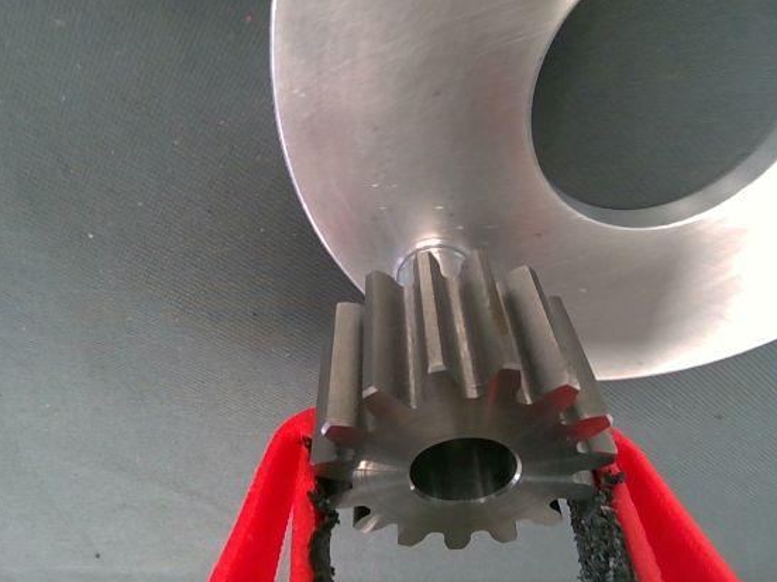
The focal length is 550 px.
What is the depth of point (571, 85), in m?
0.096
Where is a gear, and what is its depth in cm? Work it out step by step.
Position in the image: (463, 419)
Opposite edges: (314, 461), (579, 348)
Apparent span = sqrt((579 - 314)^2 + (461 - 348)^2) = 288 px
True span: about 4.0 cm
Distance from the camera = focal length * true span / apparent span = 550 * 4.0 / 288 = 7.6 cm
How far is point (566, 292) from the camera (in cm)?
11.7
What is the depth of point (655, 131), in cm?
10.2
